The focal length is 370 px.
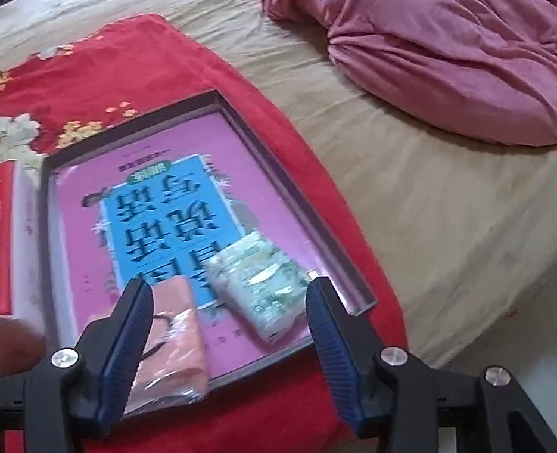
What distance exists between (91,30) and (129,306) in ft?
2.823

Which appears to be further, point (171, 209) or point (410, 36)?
point (410, 36)

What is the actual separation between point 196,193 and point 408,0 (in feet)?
1.098

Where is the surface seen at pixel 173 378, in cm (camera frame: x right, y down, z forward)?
(-6.1, 9.4, 20.2)

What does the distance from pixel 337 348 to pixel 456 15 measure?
43.6cm

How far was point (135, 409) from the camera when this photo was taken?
19.4 centimetres

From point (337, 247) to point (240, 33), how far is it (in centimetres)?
50.1

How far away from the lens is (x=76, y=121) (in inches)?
17.54

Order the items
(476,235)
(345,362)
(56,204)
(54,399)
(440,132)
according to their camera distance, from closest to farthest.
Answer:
(54,399) → (345,362) → (476,235) → (56,204) → (440,132)

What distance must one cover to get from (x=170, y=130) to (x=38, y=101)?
1.012 ft

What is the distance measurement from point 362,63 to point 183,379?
389mm

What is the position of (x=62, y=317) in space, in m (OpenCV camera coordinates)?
(-0.175, 0.080, 0.259)

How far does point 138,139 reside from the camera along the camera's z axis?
1.280 feet

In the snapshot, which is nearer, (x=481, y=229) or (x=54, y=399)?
(x=54, y=399)

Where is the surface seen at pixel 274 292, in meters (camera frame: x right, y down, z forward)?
(-0.002, 0.045, 0.245)

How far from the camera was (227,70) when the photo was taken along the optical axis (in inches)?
18.68

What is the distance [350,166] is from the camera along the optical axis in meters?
0.360

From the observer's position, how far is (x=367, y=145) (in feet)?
1.236

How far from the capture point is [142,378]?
0.658ft

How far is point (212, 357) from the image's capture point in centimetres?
24.7

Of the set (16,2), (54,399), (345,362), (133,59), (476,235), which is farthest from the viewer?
(16,2)

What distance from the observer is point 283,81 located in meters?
0.468

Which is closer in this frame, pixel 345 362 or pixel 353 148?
pixel 345 362
